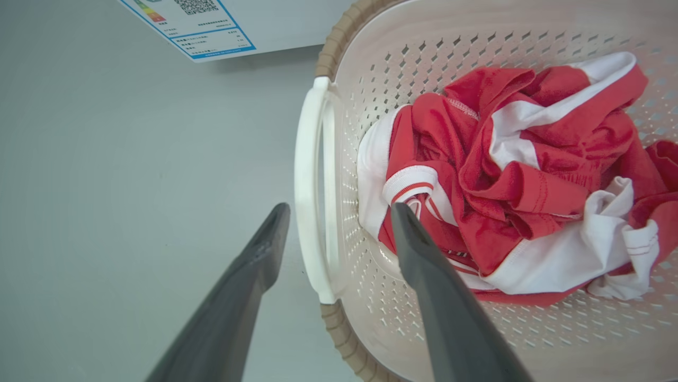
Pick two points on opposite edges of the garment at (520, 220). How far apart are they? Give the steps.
True span: about 18.9 cm
Opposite edges: (511, 69), (525, 303)
Span in the image = sqrt((525 - 511)^2 + (303 - 69)^2) = 234 px
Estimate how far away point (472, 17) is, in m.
0.163
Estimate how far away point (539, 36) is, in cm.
17.4
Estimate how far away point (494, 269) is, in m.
0.197
